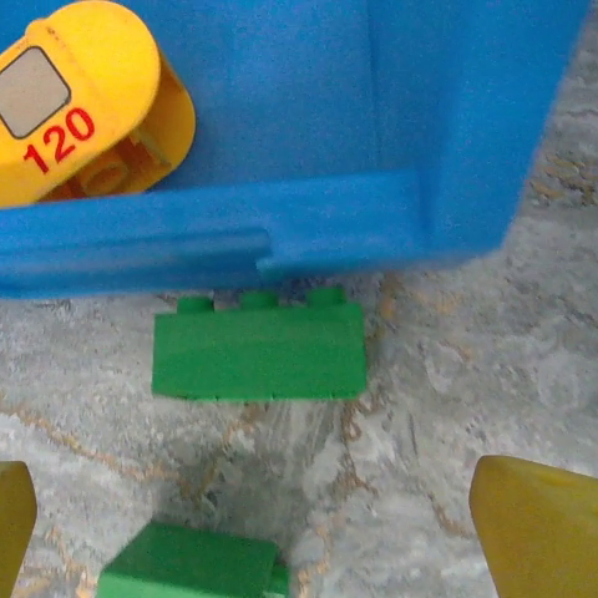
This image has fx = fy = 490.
**In the photo, do the fingertips sit to the right or to the left of the blue bin seen at 369,130?**
left

**Determine if the blue bin seen at 369,130 sits right or left of the green lego seen at 259,351 in the picture.**
right

**Image question: is the blue bin seen at 369,130 up or down from the green lego seen at 259,351?**
up

